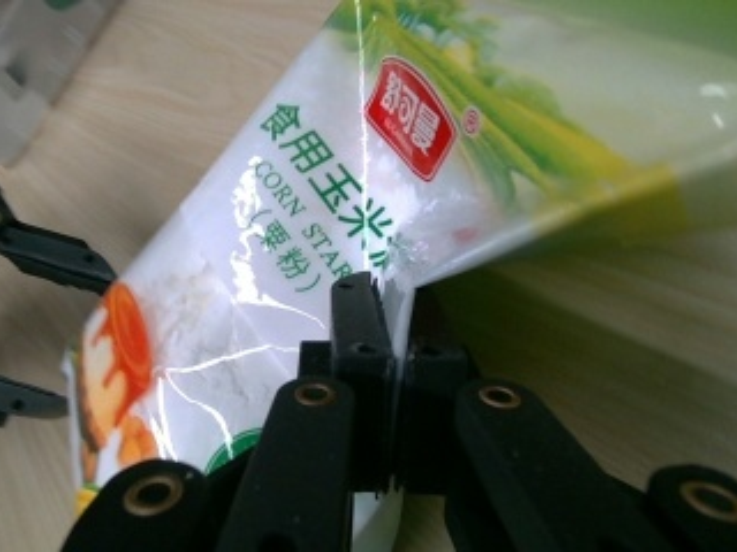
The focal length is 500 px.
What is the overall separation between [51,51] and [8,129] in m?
0.061

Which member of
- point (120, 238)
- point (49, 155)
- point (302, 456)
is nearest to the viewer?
point (302, 456)

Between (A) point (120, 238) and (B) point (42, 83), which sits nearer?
(A) point (120, 238)

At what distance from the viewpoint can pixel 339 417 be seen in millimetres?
65

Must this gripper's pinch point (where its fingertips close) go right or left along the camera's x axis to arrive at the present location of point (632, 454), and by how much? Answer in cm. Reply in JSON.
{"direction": "right", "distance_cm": 5.7}

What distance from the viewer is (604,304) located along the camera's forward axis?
0.126 metres

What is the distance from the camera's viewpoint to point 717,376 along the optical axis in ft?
0.365

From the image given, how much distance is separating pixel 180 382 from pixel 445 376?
0.236ft

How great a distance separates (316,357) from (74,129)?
1.006 feet

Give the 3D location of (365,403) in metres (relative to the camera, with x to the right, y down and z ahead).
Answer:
(-0.001, 0.020, 0.077)

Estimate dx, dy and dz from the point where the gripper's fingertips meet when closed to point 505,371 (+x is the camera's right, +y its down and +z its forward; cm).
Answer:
(3.5, 1.8, 1.7)

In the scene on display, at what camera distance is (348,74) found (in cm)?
11.9

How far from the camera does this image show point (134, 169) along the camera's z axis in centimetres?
25.4

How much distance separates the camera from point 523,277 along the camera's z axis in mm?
138

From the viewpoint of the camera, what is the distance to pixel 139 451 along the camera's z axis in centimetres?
11.8

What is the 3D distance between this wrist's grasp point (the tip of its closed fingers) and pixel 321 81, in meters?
0.056

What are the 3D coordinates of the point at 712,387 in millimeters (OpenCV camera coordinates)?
(72, 23, 111)

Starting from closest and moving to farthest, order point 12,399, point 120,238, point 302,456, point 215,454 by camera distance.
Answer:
point 302,456 < point 215,454 < point 12,399 < point 120,238

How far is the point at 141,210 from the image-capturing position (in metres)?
0.236

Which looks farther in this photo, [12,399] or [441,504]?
[12,399]

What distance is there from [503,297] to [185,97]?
0.202 m

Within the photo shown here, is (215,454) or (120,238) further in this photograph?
(120,238)

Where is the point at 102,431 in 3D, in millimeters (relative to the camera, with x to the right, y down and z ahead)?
(-73, 43, 131)

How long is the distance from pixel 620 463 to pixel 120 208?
0.237m

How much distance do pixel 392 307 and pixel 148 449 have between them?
0.238ft

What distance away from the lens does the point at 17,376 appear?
237 mm

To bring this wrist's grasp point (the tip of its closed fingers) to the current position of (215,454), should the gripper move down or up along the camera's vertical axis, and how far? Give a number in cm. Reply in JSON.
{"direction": "down", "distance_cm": 3.2}
